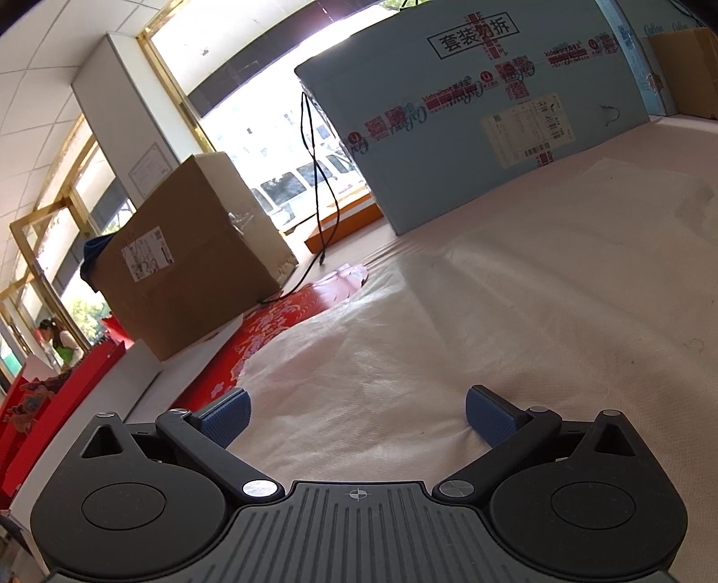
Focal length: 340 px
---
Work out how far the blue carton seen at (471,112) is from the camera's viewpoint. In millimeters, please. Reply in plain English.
Approximately 362 mm.
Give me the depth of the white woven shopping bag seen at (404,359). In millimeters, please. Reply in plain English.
That's 214 mm.
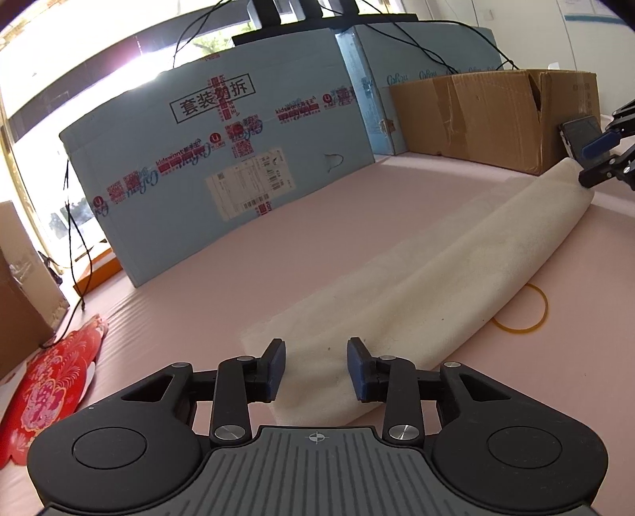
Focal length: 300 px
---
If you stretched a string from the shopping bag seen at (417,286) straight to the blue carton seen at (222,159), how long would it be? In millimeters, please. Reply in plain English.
About 349 mm apart.
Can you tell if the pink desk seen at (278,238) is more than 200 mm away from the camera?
yep
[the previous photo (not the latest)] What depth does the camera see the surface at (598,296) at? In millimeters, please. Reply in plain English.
It's roughly 156 mm from the lens.
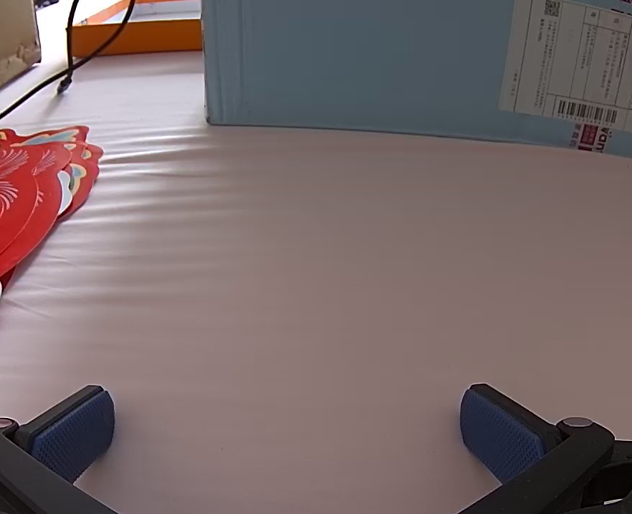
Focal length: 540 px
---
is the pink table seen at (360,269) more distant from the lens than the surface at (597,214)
nope
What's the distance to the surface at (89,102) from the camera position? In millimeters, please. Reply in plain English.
357 mm or so.
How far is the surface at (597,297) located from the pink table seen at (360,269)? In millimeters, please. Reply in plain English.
Best guess: 99 mm.
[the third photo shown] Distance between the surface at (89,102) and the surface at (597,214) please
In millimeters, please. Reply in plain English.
341 mm
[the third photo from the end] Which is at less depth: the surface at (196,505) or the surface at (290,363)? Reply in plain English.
The surface at (196,505) is the nearer one.
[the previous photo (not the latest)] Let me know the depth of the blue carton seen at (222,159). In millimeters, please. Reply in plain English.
Estimated at 403 mm.
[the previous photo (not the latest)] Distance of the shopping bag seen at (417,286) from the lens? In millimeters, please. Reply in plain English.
Its depth is about 187 mm.
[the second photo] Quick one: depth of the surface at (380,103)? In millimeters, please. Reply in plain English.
Looks like 485 mm.
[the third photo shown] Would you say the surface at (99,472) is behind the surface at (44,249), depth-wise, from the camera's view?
nope
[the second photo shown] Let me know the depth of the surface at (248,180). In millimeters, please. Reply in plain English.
About 432 mm.
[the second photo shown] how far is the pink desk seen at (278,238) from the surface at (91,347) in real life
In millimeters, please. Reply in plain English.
Looks like 281 mm.
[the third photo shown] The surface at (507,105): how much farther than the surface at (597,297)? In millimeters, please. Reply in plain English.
Depth difference is 99 mm.
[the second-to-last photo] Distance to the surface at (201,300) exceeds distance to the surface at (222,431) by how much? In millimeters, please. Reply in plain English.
That's about 235 mm.
